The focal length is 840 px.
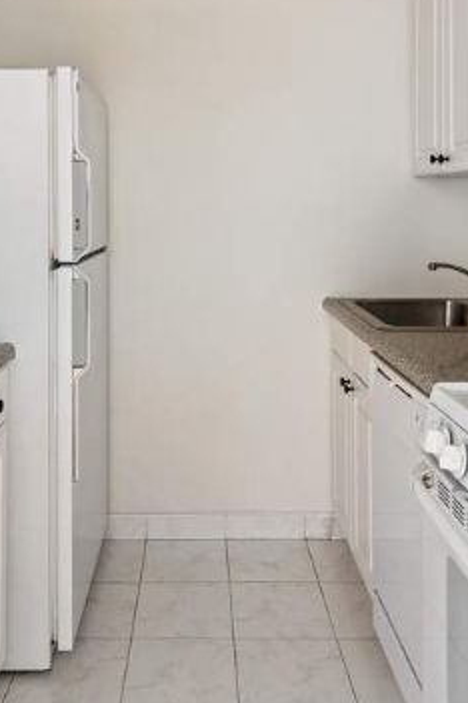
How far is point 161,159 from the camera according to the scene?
3.18m

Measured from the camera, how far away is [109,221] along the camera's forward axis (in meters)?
3.19

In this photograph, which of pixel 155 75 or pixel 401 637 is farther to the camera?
pixel 155 75

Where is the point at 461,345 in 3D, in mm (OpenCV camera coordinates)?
(602, -26, 2298)

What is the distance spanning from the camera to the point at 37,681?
247 centimetres

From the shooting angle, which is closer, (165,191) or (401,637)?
(401,637)

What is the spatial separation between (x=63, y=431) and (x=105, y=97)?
1397mm

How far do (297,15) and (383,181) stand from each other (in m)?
0.73

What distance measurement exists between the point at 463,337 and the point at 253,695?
111cm

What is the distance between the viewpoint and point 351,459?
2.91m

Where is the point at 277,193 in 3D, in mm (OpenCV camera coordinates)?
(168, -621, 3244)

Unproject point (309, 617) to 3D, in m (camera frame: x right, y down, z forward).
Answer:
(0.23, 0.81, 2.84)

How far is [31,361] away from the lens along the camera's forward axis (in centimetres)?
232

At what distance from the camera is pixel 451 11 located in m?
2.64

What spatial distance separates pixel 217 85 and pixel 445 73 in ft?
2.89

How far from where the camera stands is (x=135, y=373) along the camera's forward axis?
3.31 m

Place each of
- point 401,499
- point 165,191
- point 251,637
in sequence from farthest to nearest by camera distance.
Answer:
point 165,191 > point 251,637 > point 401,499

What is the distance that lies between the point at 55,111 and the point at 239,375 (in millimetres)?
1430

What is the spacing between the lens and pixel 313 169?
10.6 feet

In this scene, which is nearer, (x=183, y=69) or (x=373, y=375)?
(x=373, y=375)

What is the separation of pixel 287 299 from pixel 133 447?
0.83 meters

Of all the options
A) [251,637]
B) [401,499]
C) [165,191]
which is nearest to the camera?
[401,499]

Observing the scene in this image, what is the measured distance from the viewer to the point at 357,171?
3.25 metres
